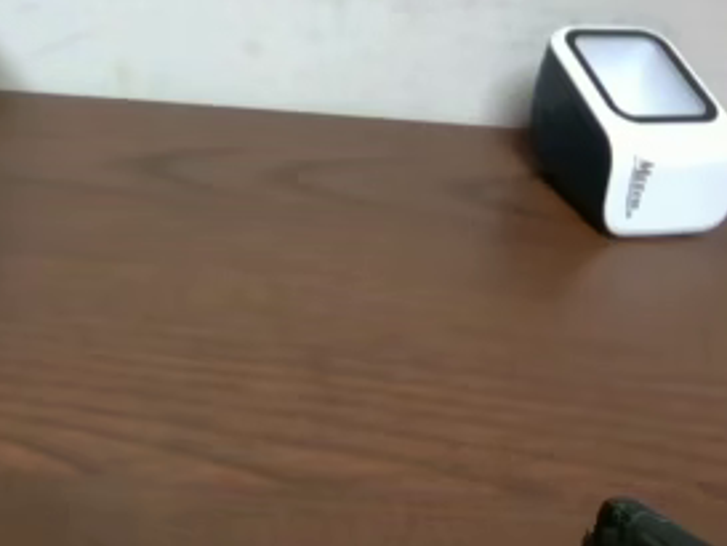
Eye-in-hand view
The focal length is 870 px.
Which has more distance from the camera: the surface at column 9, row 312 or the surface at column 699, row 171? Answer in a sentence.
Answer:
When the surface at column 699, row 171 and the surface at column 9, row 312 are compared by camera distance, the farther is the surface at column 699, row 171.
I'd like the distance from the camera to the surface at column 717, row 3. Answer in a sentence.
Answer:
The distance from the camera to the surface at column 717, row 3 comes out to 60.5 cm.
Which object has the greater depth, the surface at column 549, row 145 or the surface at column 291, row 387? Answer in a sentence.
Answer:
Measured from the camera, the farther of the surface at column 549, row 145 and the surface at column 291, row 387 is the surface at column 549, row 145.
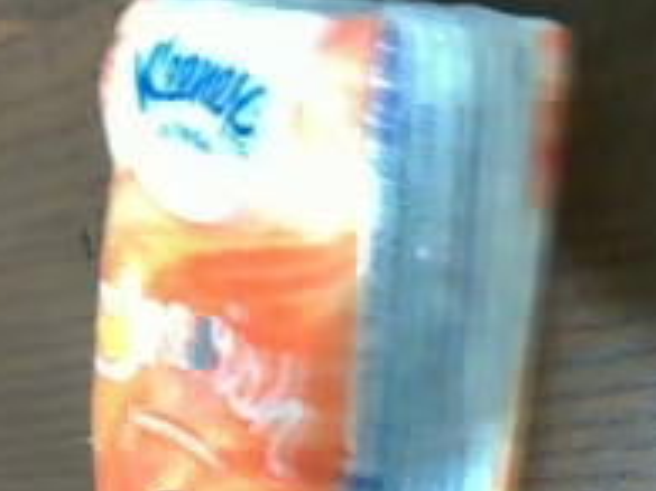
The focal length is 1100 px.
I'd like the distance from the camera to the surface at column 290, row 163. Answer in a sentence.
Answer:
The distance from the camera to the surface at column 290, row 163 comes out to 10.3 cm.
